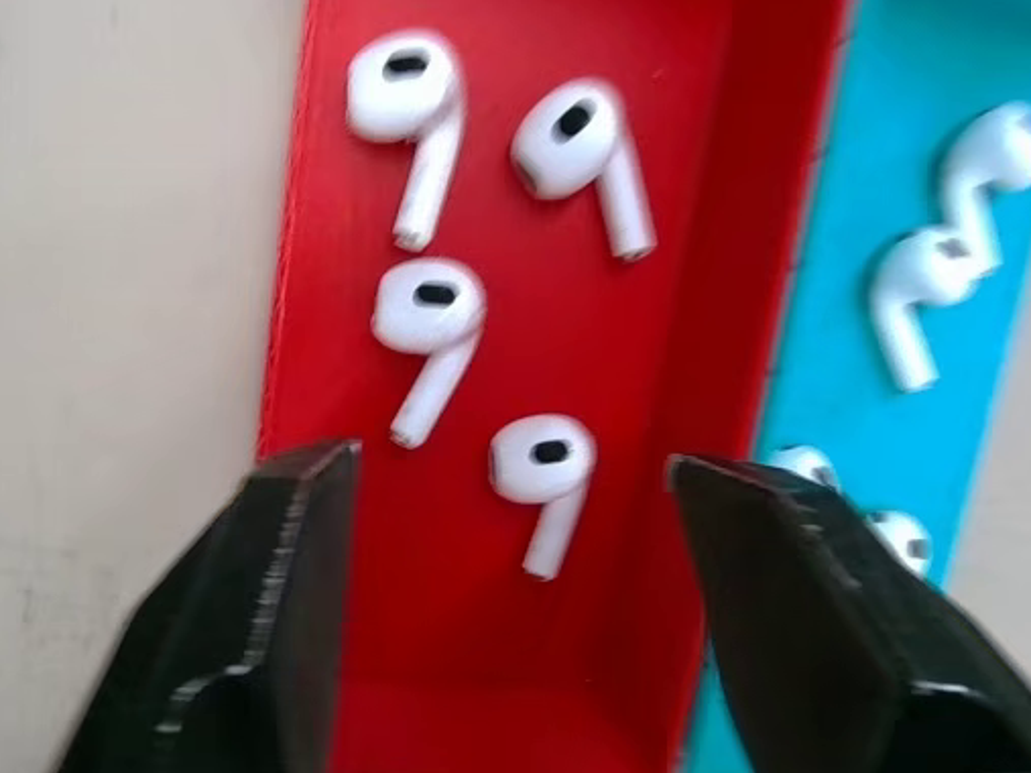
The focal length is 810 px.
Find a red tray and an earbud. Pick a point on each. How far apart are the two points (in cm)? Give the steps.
Red tray: pixel (497, 682), depth ≈ 15.7 cm
Earbud: pixel (574, 141), depth ≈ 12.7 cm
Gap across the image ≈ 9.6 cm
Depth gap = 15.7 - 12.7 = 3.0 cm
Total distance = sqrt(gap across the image^2 + depth gap^2) = sqrt(9.6^2 + 3.0^2) = 10.1 cm
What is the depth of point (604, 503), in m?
0.154
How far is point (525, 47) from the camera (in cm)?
13.3
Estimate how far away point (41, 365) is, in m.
0.132
